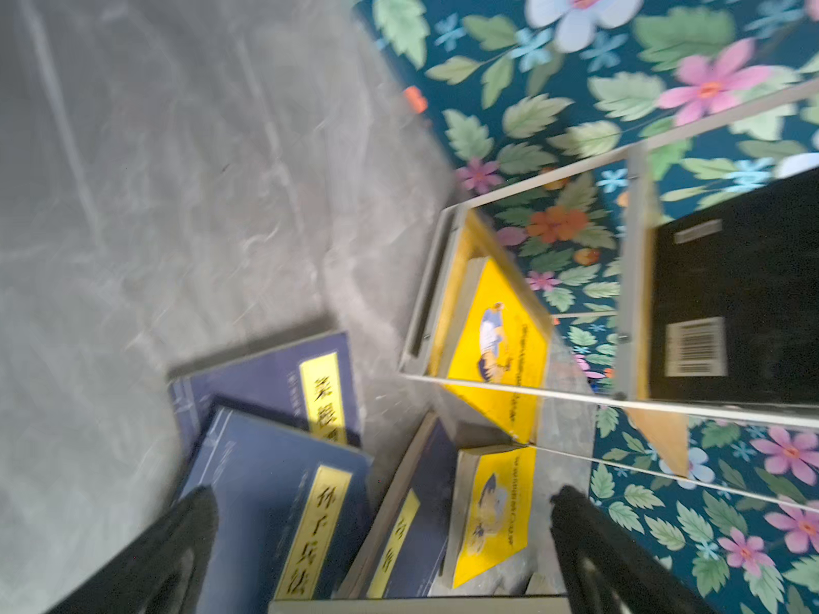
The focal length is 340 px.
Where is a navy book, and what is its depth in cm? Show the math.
Location: (292, 385)
Opposite edges: (175, 418), (354, 388)
Span in the image = √((354 - 175)² + (418 - 388)²) = 181 px
True span ≈ 13.0 cm
Depth = focal length · true span / span in the image = 340 · 13.0 / 181 = 24.4 cm
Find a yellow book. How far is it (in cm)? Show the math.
Location: (493, 478)
Opposite edges: (484, 571), (496, 446)
Span in the image = √((496 - 484)² + (571 - 446)²) = 126 px
True span ≈ 15.4 cm
Depth = focal length · true span / span in the image = 340 · 15.4 / 126 = 41.6 cm
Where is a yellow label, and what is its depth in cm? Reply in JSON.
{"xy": [329, 487], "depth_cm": 26.6}
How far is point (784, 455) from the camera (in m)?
0.670
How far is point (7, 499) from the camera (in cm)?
16.9
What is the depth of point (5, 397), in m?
0.170
